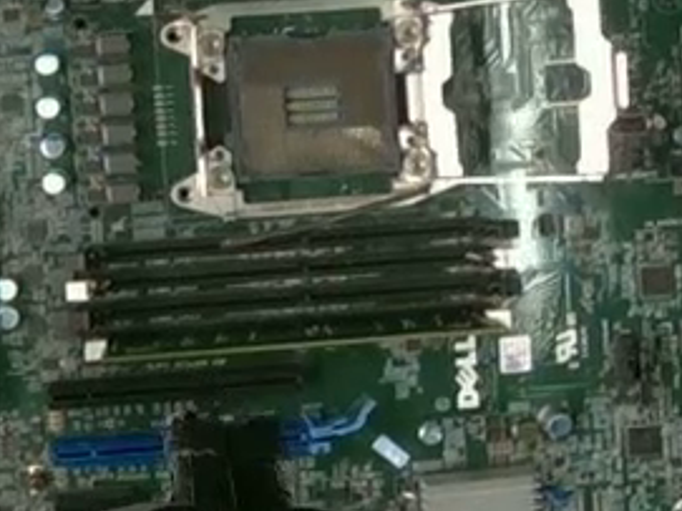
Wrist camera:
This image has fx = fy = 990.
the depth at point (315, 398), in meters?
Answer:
0.365 m
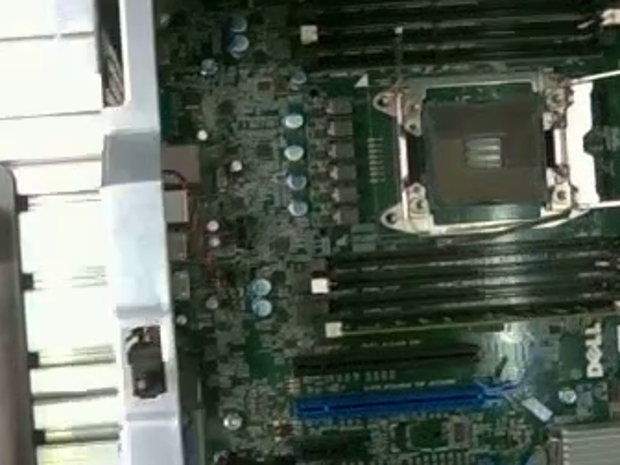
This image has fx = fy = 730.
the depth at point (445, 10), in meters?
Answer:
0.363 m
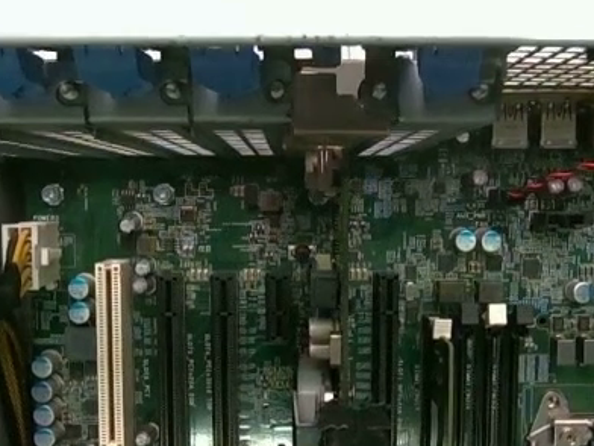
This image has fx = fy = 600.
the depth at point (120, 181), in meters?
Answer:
0.228 m
